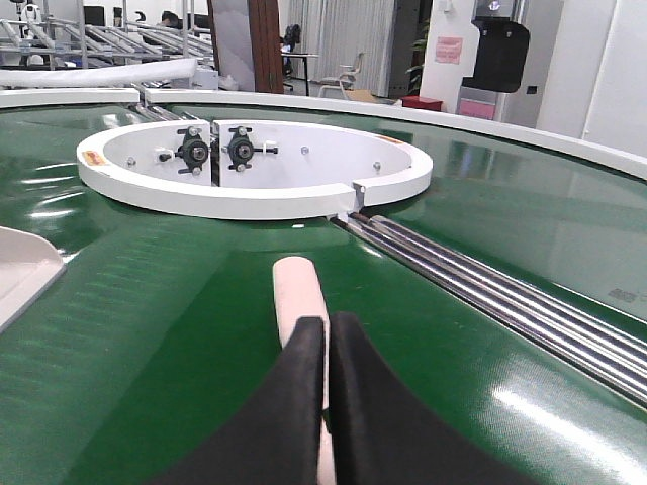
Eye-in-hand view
In terms of distance to the camera, which is greater: the point at (283, 182) or the point at (625, 441)? point at (283, 182)
Would you say the point at (579, 281) sits under 20cm away from the camera? No
Which is nearer to the camera, would you say: the point at (305, 427) or the point at (120, 455)? point at (305, 427)
